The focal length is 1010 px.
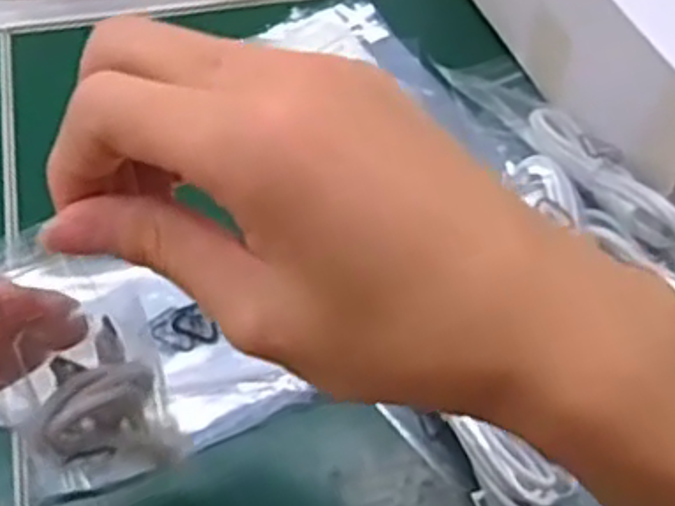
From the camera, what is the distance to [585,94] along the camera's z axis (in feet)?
1.569

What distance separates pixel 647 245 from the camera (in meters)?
0.444

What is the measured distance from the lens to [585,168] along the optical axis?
45.9 centimetres

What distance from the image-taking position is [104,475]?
16.23 inches

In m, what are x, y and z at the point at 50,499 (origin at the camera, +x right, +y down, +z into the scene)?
(-0.115, 0.098, 0.409)

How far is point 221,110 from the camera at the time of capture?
0.211 metres

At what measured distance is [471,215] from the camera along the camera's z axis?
229 millimetres

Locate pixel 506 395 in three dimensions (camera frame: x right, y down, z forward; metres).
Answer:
(0.038, 0.032, 0.229)

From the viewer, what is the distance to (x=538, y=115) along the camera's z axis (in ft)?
1.586

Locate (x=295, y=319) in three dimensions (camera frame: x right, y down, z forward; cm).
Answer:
(-1.0, 1.5, 22.7)

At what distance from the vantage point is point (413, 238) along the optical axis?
0.214 metres

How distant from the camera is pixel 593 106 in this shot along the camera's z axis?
1.570 ft
